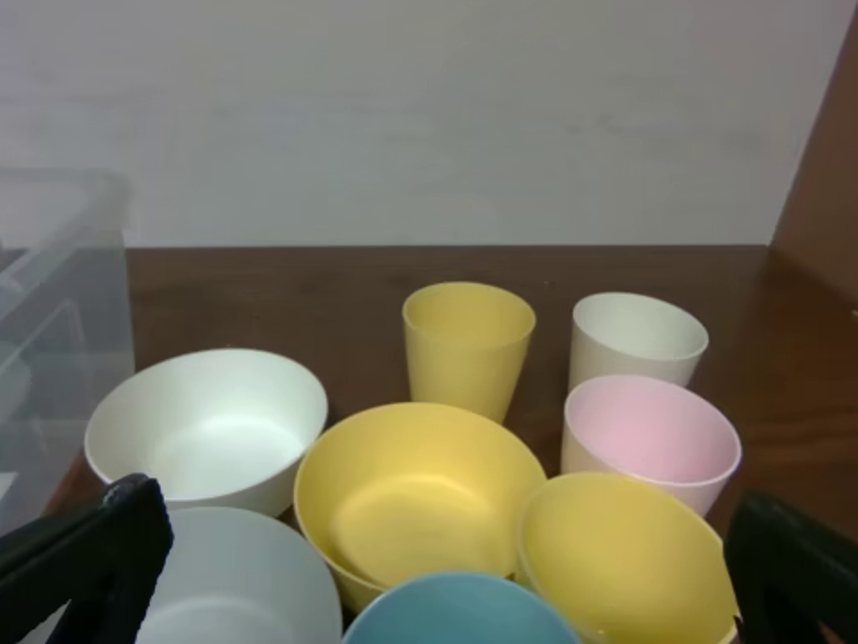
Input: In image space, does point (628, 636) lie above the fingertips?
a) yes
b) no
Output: b) no
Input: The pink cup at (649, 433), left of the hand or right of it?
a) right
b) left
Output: a) right
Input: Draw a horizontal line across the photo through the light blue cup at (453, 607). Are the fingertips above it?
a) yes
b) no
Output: a) yes
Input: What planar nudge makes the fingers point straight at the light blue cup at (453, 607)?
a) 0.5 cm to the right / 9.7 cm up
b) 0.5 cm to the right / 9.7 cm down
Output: b) 0.5 cm to the right / 9.7 cm down
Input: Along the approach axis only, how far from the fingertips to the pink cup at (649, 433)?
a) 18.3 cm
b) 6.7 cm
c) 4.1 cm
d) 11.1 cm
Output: a) 18.3 cm
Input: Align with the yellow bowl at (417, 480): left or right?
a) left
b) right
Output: a) left
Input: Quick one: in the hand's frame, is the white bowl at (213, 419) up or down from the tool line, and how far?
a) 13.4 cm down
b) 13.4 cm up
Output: a) 13.4 cm down
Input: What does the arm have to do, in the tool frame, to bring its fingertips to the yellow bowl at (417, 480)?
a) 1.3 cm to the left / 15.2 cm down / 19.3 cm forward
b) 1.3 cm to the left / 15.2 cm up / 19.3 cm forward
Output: a) 1.3 cm to the left / 15.2 cm down / 19.3 cm forward
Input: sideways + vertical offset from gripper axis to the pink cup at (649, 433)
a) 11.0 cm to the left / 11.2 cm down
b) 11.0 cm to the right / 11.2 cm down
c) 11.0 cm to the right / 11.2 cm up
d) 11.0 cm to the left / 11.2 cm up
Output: b) 11.0 cm to the right / 11.2 cm down
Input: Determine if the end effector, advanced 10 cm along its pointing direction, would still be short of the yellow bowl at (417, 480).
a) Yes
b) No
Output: a) Yes
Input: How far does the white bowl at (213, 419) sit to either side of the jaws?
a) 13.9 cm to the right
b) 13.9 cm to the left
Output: b) 13.9 cm to the left
